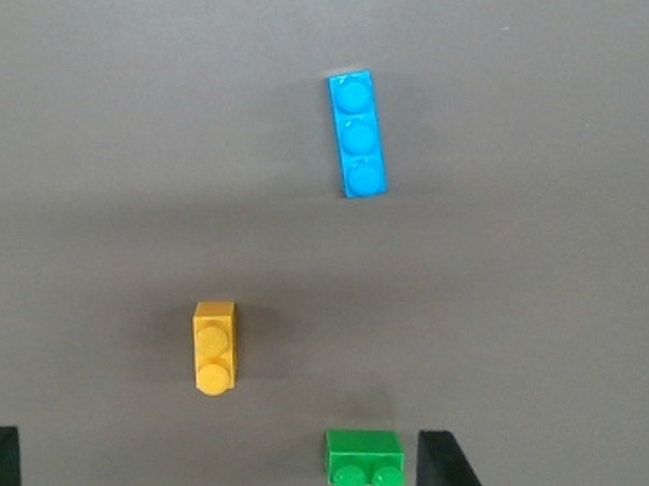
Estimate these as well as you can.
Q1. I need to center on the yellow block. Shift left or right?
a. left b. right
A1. a.

